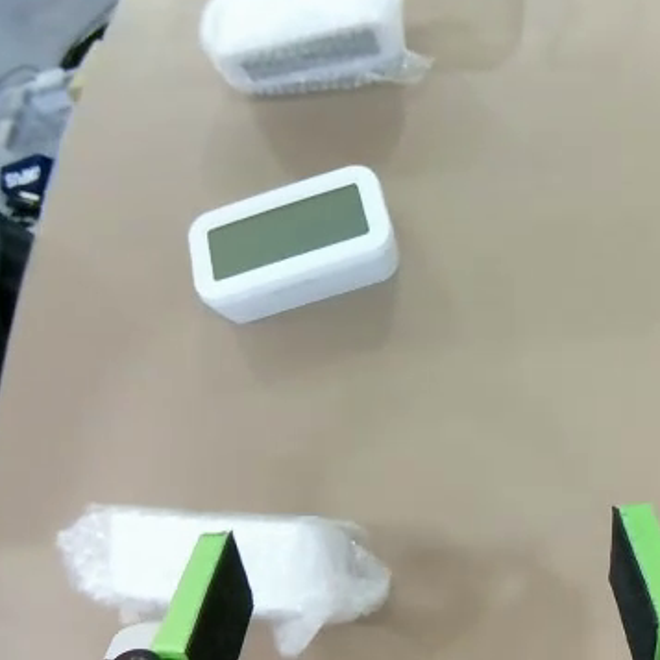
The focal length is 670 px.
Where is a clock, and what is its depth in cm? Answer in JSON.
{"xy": [294, 244], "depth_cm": 43.1}
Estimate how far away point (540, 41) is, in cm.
51.3
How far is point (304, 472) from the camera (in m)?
0.431
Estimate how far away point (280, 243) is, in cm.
43.3
